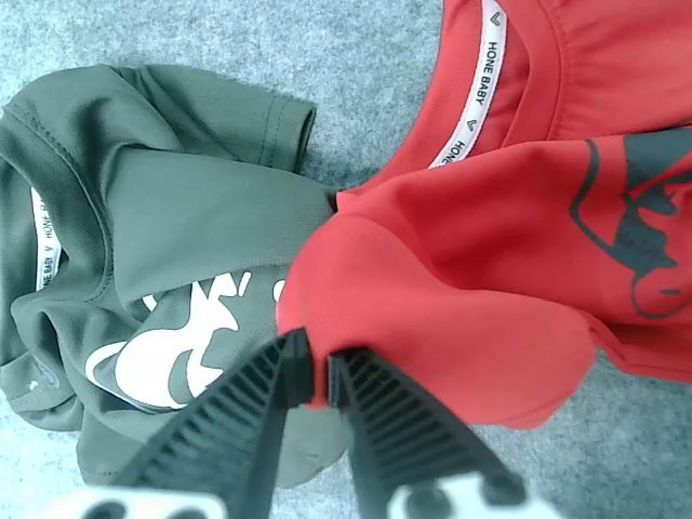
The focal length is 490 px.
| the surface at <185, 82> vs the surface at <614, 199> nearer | the surface at <614, 199> |
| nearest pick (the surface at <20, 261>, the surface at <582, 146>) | the surface at <582, 146> |
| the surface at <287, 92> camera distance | 22.4 centimeters |
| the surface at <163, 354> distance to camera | 19.6 centimeters |
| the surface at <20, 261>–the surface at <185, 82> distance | 11.3 centimeters |
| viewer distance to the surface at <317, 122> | 22.3 centimeters |
